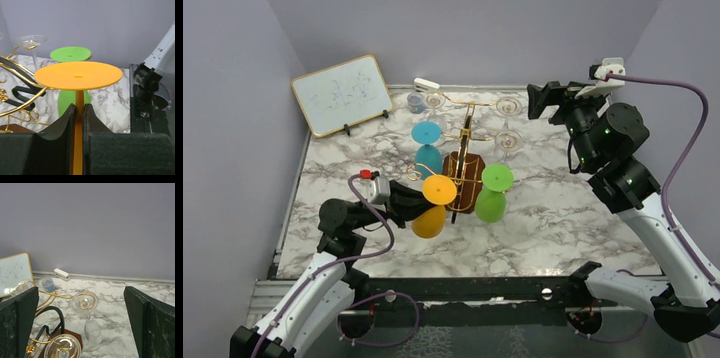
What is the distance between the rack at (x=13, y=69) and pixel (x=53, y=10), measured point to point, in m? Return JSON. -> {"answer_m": 0.659}
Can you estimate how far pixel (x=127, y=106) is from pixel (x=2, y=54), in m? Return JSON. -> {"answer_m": 0.773}
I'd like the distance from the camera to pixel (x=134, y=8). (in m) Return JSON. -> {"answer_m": 0.657}
